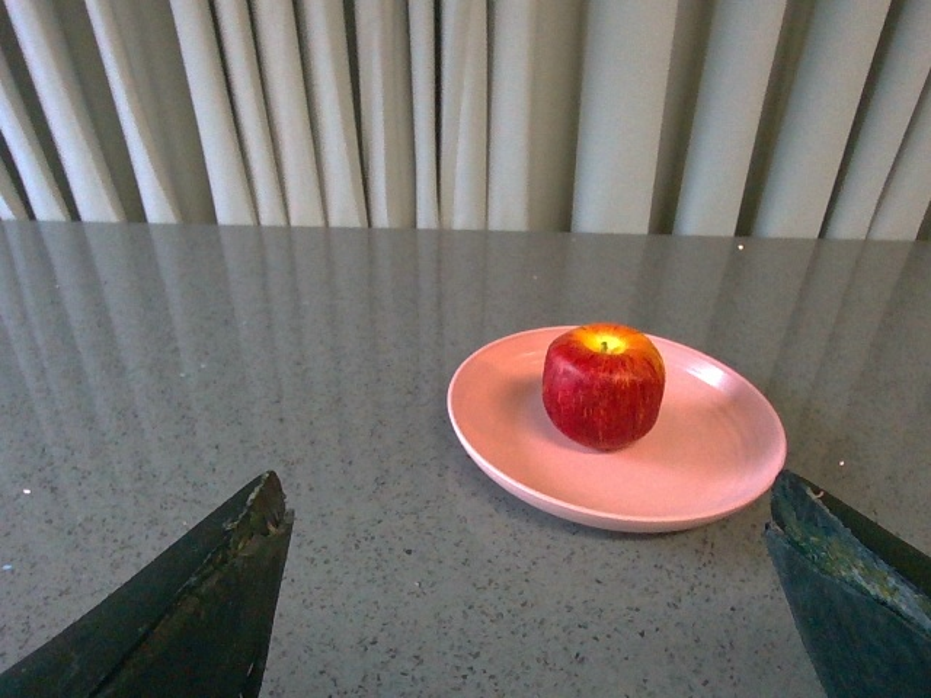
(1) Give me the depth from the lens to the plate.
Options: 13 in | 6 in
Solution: 13 in
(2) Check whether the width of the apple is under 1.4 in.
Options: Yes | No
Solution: No
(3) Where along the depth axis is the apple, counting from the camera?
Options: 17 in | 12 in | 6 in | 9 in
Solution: 12 in
